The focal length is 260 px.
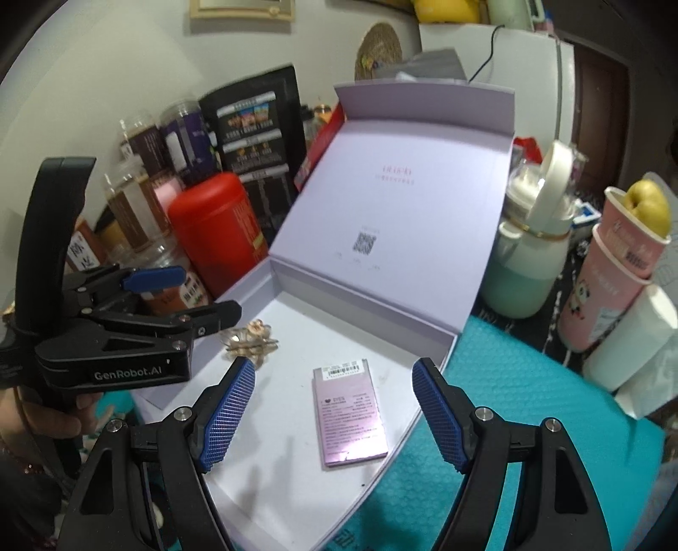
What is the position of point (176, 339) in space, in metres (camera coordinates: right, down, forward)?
(-0.078, 0.025, 0.110)

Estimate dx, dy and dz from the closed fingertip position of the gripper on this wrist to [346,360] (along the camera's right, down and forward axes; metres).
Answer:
(0.011, 0.033, 0.120)

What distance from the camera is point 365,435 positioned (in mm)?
180

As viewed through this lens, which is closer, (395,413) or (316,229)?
(395,413)

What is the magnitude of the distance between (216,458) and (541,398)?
0.855ft

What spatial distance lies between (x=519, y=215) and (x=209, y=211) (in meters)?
0.305

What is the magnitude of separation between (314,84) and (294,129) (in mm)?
351

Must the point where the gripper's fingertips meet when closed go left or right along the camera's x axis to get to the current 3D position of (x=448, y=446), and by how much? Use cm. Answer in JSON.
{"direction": "right", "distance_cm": 3.8}

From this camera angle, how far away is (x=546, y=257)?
180mm

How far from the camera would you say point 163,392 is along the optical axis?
223 millimetres

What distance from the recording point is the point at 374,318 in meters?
0.241

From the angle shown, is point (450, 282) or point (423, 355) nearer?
point (450, 282)

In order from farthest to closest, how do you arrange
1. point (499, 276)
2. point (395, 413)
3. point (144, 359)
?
1. point (499, 276)
2. point (395, 413)
3. point (144, 359)

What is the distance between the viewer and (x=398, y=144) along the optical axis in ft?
0.838

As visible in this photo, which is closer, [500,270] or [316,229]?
[500,270]

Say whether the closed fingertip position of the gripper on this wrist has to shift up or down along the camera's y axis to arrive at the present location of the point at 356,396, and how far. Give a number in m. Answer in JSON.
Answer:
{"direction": "down", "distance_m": 0.053}

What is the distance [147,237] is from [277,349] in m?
0.196

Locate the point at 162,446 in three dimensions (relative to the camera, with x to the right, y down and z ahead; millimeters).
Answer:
(-51, 47, 55)

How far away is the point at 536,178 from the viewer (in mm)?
168

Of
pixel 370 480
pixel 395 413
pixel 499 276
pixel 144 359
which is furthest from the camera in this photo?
pixel 499 276

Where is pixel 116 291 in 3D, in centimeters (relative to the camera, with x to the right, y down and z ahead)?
(-16.3, 0.2, 14.6)

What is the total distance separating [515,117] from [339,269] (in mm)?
773

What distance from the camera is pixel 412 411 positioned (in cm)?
20.1

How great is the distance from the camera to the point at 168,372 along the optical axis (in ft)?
0.310

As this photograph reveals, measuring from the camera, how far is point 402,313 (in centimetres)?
21.1

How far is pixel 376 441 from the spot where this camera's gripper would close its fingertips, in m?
0.098

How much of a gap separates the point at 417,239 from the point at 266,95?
259mm
